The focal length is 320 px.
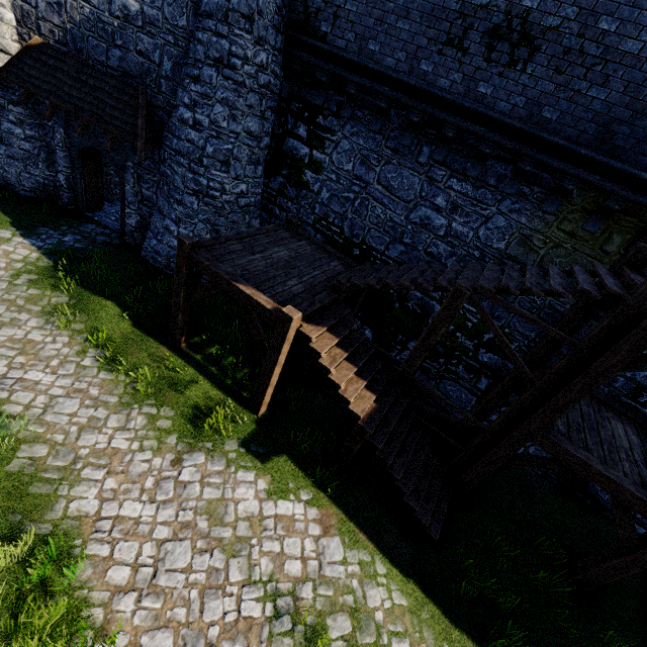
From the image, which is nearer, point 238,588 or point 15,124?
point 238,588

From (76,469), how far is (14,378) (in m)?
2.74

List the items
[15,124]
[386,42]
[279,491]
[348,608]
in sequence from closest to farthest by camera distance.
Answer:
[348,608]
[279,491]
[386,42]
[15,124]

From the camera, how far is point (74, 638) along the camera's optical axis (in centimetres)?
423

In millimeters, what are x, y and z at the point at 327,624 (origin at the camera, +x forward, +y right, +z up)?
(5316, 58, -4943)

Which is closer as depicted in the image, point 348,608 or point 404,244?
point 348,608

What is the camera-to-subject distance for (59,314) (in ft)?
28.8

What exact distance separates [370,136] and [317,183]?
86.8 inches

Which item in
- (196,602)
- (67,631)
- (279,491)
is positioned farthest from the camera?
(279,491)

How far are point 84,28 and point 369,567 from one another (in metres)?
16.0

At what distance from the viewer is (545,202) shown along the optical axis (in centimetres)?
775

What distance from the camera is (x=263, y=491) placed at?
6.59m

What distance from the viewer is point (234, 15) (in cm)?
783

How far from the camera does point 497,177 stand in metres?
8.18

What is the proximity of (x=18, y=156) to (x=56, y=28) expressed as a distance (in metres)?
4.84

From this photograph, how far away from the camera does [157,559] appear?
5.31 m

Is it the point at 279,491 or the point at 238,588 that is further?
the point at 279,491

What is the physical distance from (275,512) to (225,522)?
0.94m

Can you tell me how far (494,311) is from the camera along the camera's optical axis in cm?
938

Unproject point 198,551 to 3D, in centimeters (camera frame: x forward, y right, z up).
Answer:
(557, -215, -393)

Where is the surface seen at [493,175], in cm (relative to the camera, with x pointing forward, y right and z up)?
(821, 432, 376)

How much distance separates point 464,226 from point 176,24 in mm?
9458

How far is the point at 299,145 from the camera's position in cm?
1059
